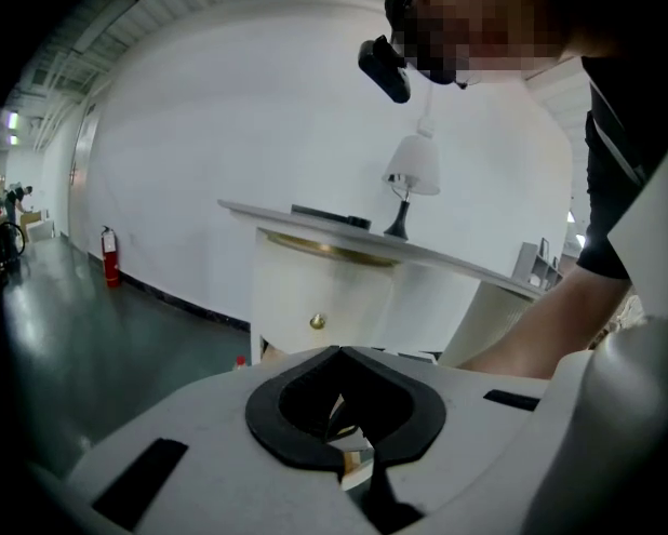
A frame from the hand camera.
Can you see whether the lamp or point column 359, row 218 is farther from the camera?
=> lamp
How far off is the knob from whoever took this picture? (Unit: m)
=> 0.269
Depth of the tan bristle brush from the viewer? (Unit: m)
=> not found
